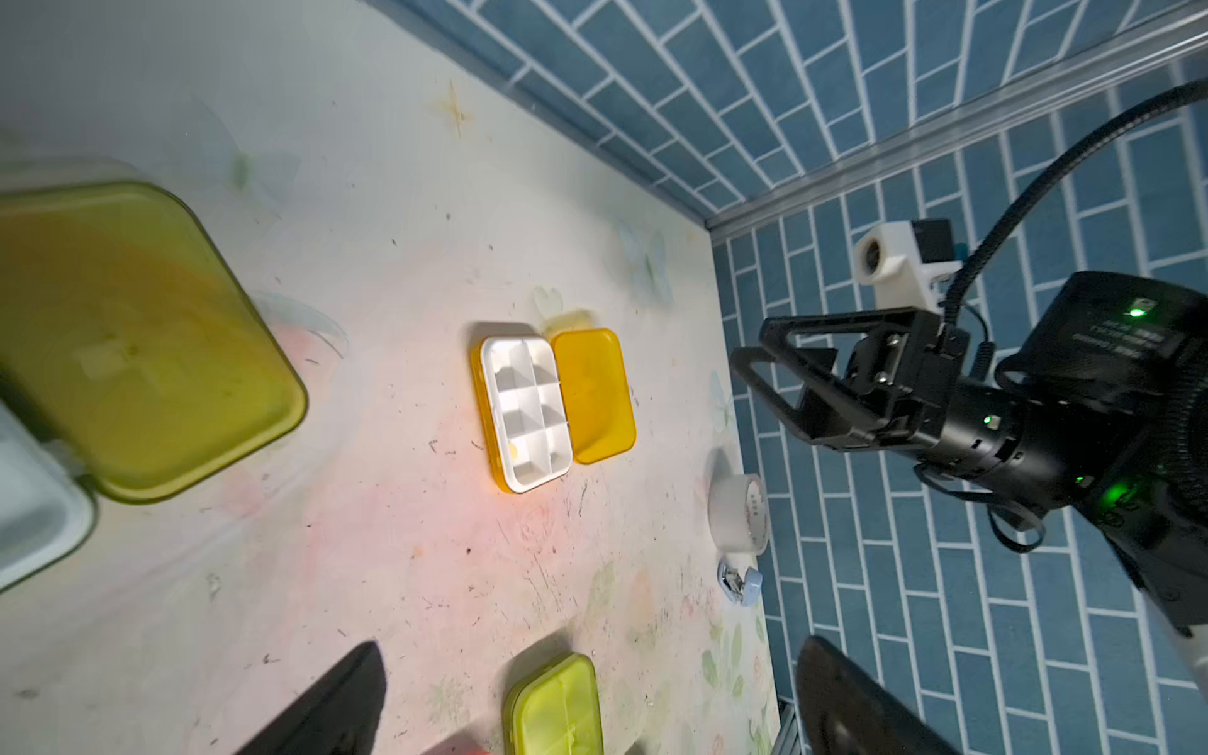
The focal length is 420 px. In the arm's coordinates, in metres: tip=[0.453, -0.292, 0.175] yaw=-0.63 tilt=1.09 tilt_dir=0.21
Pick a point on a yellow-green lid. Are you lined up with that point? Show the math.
Yellow-green lid: at (551, 711)
Going straight down, the gripper lands at: (311, 585)
Gap right in the picture ≈ 0.138 m
Gap up in the picture ≈ -0.081 m
Picture right, in the arm's axes = (cos(yaw), sin(yaw)) = (cos(-0.63), sin(-0.63)) = (0.808, -0.589)
Picture up, in the arm's axes = (-sin(yaw), cos(yaw)) = (0.589, 0.808)
Move = gap right × picture right + gap up × picture up = 0.138 × (0.808, -0.589) + (-0.081) × (0.589, 0.808) = (0.064, -0.147) m
New position = tip + move = (0.453, -0.292) + (0.064, -0.147) = (0.517, -0.439) m
Distance to move = √(0.064² + (-0.147)²) = 0.160 m
Lined up (within 0.02 m)? 0.160 ≥ 0.02, so no
